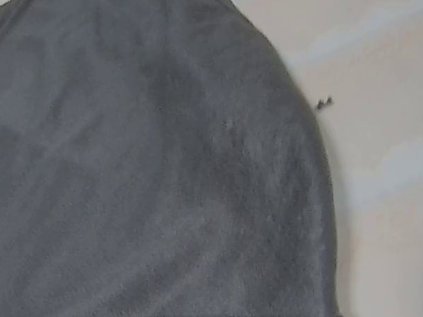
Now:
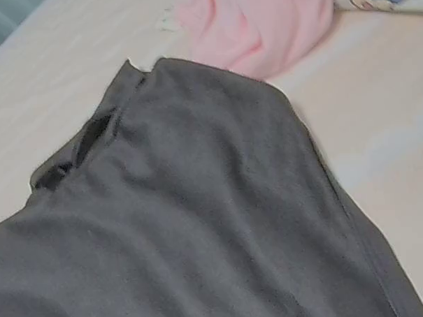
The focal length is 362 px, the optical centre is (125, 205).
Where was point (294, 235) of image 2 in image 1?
out of view
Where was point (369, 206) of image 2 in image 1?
out of view
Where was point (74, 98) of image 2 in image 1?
out of view
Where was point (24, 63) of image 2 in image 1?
out of view
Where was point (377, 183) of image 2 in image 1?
out of view
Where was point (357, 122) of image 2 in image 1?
out of view
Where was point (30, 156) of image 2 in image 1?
out of view
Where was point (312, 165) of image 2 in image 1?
out of view
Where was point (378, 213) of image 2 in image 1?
out of view
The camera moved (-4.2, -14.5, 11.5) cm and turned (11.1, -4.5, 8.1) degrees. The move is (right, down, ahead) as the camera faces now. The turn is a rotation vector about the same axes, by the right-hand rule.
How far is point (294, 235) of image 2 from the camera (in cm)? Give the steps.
Same point in image 1: out of view, so can't triangulate
Estimated depth: about 14.8 cm
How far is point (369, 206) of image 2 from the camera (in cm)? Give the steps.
Same point in image 1: out of view, so can't triangulate
Estimated depth: about 13.9 cm
